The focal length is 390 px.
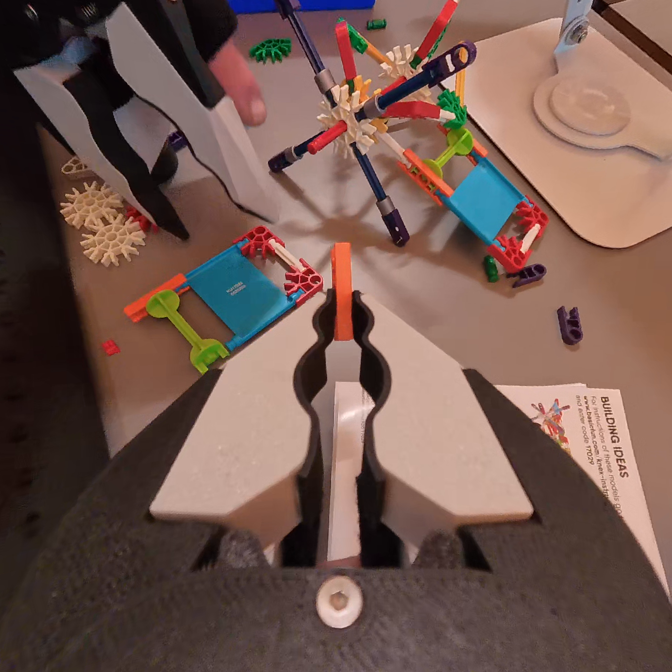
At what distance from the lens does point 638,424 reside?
8.32 inches

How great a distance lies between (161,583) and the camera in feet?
0.183

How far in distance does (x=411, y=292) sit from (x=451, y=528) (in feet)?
0.635

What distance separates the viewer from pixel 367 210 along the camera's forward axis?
270 mm

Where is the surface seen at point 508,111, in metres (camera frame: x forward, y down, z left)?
(0.306, -0.180, -0.139)

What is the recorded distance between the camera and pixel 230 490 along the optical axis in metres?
0.068

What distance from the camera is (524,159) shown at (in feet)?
0.935

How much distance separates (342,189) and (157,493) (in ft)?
0.824

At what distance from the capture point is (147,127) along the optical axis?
217mm

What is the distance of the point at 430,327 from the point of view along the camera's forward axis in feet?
0.772

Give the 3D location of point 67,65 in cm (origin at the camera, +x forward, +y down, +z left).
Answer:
(17.4, -12.0, 11.7)

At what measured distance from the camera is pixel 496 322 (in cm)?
23.6

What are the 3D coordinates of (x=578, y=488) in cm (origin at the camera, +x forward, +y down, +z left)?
(6.7, 2.6, -4.3)

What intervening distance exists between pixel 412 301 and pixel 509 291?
6.3 cm

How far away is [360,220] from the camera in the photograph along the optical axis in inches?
10.51
